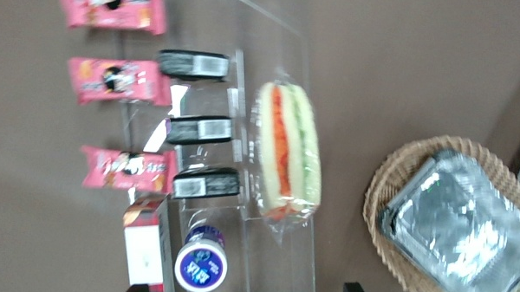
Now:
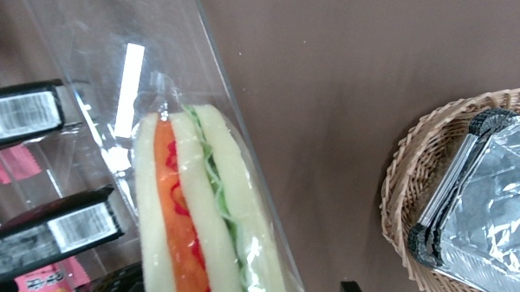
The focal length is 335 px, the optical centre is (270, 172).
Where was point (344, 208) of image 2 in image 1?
[342, 191]
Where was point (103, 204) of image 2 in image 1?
[228, 121]
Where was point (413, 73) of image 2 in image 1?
[408, 117]
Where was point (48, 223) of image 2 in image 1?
[199, 122]
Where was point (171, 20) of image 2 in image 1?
[271, 42]
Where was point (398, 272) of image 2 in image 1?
[366, 249]
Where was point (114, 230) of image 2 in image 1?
[228, 135]
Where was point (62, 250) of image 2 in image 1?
[199, 138]
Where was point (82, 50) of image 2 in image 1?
[215, 45]
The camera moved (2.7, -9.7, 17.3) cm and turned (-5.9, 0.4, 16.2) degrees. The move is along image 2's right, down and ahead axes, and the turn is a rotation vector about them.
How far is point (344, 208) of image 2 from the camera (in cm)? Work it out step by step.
Same point in image 1: (342, 191)
Lens distortion: small
With the camera's turn undone = (342, 191) rotated by (5.9, -0.4, -16.2) degrees = (337, 136)
Parallax in y = 136 − 208 = -72 px
Pixels from centre = 136 − 172 = -36 px
Depth = (focal length × move down − pixels from centre × move ahead) / parallax = (335 × (-9.7) − (-36) × 17.3) / (-72) = (-3249.5 − (-622.8)) / (-72) = -2626.7 / (-72) = 36.5 cm
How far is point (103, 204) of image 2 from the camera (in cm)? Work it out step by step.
Same point in image 1: (228, 121)
Lens distortion: small
With the camera's turn undone = (228, 121) rotated by (5.9, -0.4, -16.2) degrees = (207, 100)
Parallax in x = 207 − 103 = 104 px
Pixels from centre = 207 − 270 = -63 px
Depth = (focal length × move right − pixels from centre × move ahead) / parallax = (335 × 2.7 − (-63) × 17.3) / 104 = (904.5 − (-1089.9)) / 104 = 1994.4 / 104 = 19.2 cm
